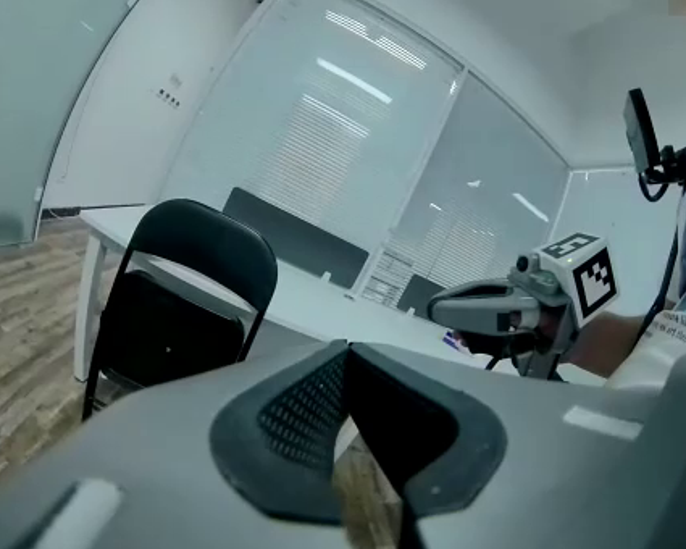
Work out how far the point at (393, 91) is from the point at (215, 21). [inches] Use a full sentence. From the point at (393, 91) to the point at (215, 21) it is 101.9 inches.
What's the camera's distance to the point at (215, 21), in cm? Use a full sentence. Looking through the camera, the point at (215, 21) is about 166.0 centimeters away.
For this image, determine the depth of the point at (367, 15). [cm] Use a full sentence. The z-distance from the camera to the point at (367, 15) is 94.2 centimeters.
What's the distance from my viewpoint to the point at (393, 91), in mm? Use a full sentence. The depth of the point at (393, 91) is 1114 millimeters.
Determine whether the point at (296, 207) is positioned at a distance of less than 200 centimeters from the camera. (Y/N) Y
